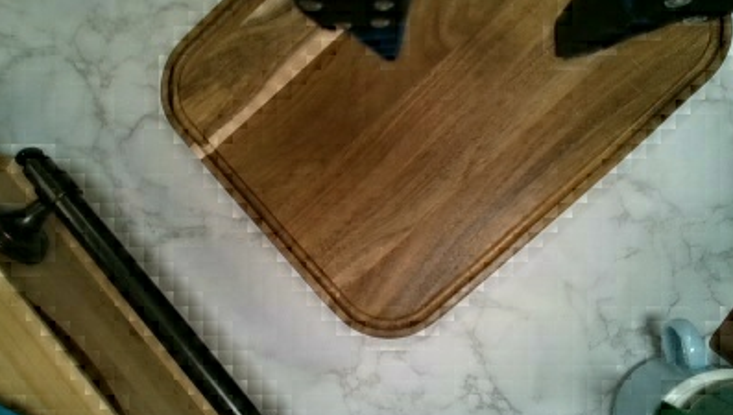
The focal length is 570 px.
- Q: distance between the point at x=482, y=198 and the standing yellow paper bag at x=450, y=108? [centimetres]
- The camera can't see the standing yellow paper bag from here.
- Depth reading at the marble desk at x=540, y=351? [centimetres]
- Looks like 45.0 cm.
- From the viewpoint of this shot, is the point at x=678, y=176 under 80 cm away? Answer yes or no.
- yes
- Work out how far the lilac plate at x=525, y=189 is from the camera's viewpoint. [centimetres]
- I can't find the lilac plate in this picture.
